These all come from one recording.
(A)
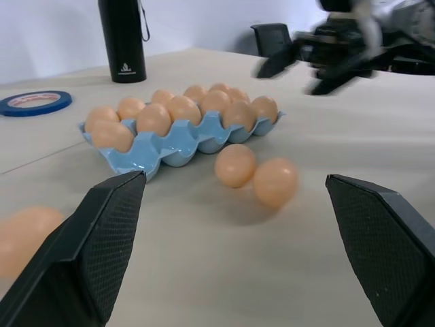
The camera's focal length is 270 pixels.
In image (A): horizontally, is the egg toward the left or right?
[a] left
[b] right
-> a
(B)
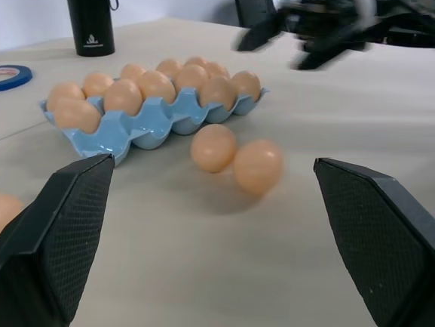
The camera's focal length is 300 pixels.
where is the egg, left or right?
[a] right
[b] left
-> b
